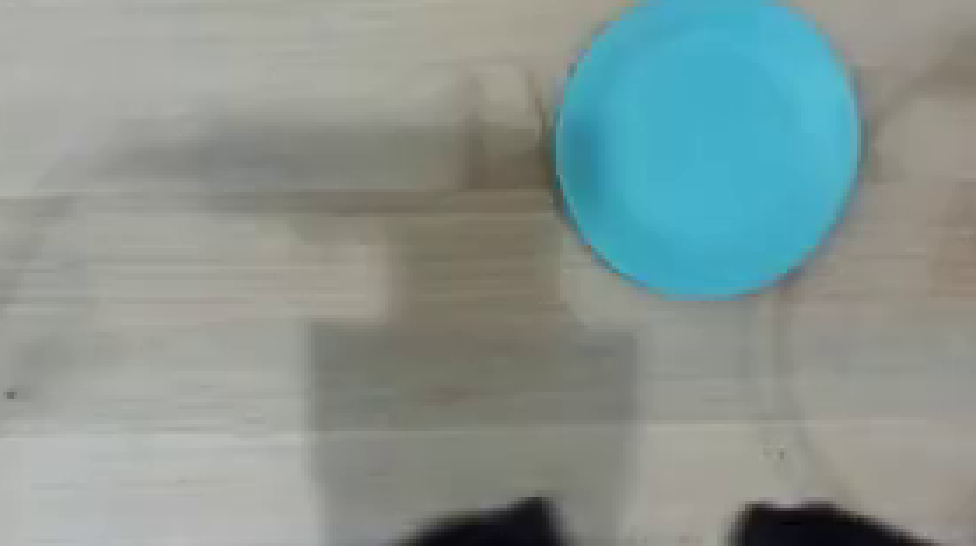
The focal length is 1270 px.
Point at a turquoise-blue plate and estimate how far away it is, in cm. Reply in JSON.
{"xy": [704, 127], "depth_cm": 48.3}
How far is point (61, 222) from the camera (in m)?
0.49
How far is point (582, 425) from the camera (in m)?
0.50
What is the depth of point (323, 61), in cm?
48.1
